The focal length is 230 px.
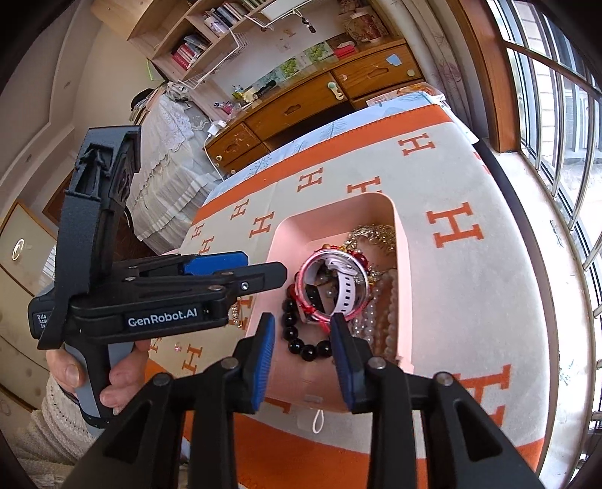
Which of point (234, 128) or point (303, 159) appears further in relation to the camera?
point (234, 128)

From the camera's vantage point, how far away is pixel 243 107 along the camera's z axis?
1.158m

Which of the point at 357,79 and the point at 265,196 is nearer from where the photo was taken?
the point at 265,196

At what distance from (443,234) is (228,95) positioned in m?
1.688

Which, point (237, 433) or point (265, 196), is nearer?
point (237, 433)

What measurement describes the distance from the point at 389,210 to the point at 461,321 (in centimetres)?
11.1

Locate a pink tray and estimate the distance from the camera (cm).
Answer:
(401, 248), 15.4 cm

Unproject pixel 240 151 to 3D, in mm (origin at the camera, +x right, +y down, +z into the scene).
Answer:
(-331, -586, 1120)

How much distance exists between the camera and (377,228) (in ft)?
0.714

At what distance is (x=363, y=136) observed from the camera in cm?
33.9

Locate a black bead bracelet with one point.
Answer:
[297, 339]

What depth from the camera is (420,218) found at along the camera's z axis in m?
0.200

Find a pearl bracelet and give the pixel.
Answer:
(388, 305)

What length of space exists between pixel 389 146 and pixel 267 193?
23.3 centimetres

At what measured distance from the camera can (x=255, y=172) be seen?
0.533 metres

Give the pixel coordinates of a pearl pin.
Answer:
(235,312)

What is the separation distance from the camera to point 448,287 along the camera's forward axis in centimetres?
15.3

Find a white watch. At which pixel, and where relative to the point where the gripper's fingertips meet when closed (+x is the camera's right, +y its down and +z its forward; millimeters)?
(346,290), offset (33, -14, 40)

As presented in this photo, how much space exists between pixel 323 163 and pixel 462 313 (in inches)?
12.32

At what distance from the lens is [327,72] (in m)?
0.686

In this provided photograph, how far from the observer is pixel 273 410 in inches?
7.13

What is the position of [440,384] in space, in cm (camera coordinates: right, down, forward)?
(4.9, 4.4, 6.2)
